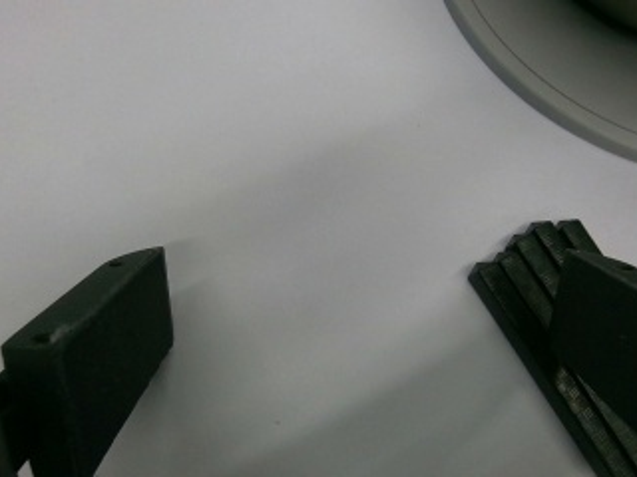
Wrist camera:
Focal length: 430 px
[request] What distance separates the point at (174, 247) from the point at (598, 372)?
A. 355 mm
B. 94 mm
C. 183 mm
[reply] B
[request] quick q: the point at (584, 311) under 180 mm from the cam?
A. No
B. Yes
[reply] B
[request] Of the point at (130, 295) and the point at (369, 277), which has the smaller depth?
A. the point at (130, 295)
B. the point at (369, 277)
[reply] A
